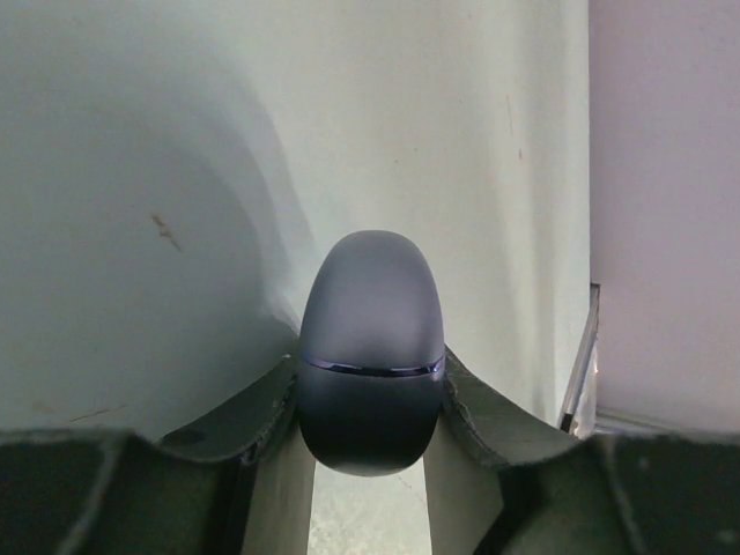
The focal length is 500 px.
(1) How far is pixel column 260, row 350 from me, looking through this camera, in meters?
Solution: 0.133 meters
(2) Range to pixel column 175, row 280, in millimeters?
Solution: 108 millimeters
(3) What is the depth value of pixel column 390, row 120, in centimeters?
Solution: 17.6 centimeters
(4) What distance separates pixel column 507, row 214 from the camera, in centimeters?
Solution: 30.7 centimeters
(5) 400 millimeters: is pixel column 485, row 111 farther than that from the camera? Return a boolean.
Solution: false
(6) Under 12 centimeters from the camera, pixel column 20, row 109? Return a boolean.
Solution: true
